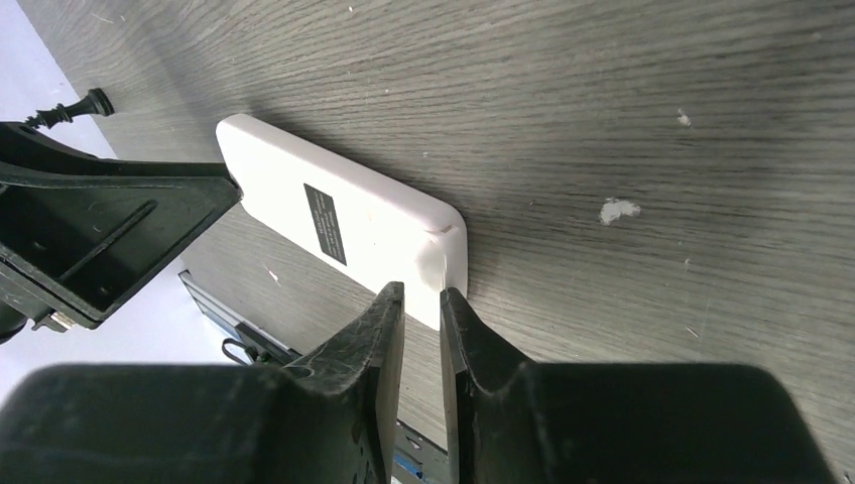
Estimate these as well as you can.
distance from camera to the small black rectangle in centimeters? 17.1 cm
aim check on the small black rectangle, tolerance 2 cm nope
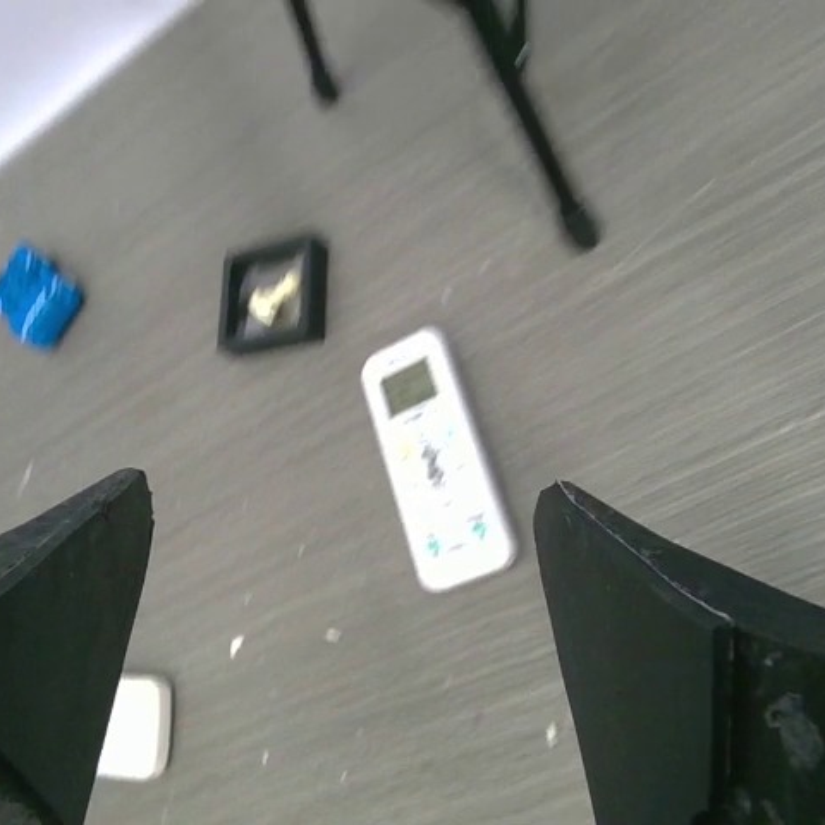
distance from camera to the white remote control in centimeters? 36.1 cm
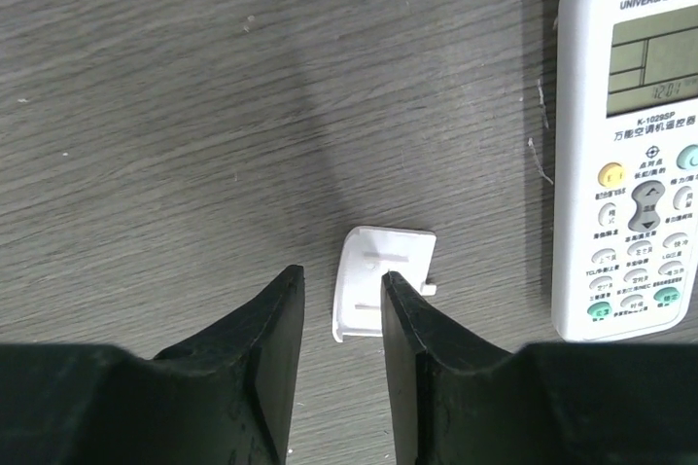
distance from camera to the white remote control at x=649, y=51 in centimeters? 11.6 cm
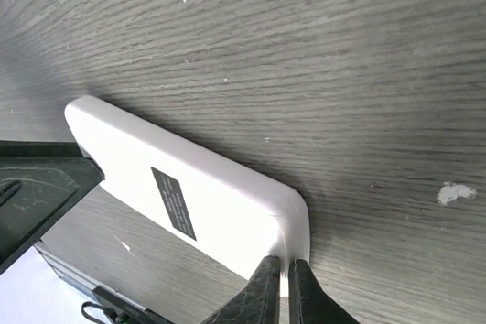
distance from camera to the small black rectangle in centimeters? 16.5 cm
